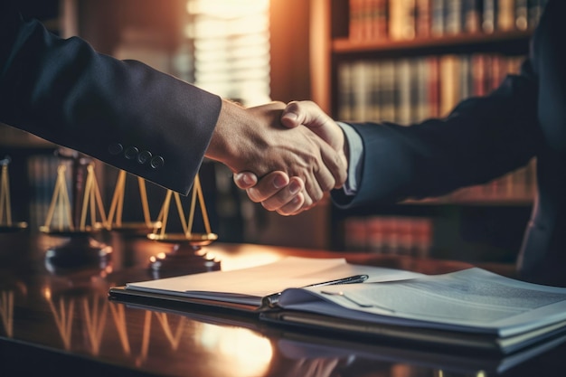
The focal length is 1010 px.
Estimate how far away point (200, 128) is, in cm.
111.7
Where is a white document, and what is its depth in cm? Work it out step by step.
Location: (265, 278)
Edges: (129, 289), (422, 276)
Apparent size = √((422 − 129)² + (289 − 276)²) = 293 px
Real size ≈ 29.0 cm
Distance from the camera = focal length × real size ÷ apparent size = 1010 × 29.0 ÷ 293 = 100.0 cm
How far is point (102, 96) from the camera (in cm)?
108.5
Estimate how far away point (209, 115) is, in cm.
112.4
